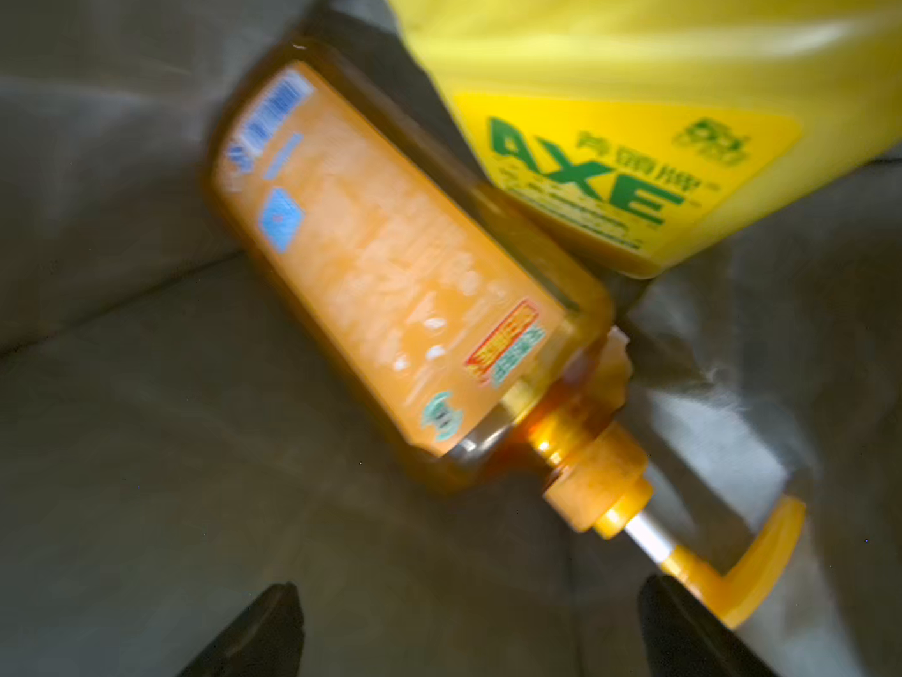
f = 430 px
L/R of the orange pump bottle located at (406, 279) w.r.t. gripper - Left.
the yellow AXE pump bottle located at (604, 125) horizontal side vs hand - Right.
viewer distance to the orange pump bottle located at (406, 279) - 5.2 inches.
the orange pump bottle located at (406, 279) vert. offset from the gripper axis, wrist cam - 2.0 inches up.
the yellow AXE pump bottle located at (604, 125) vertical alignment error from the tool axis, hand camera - 3.5 inches up.
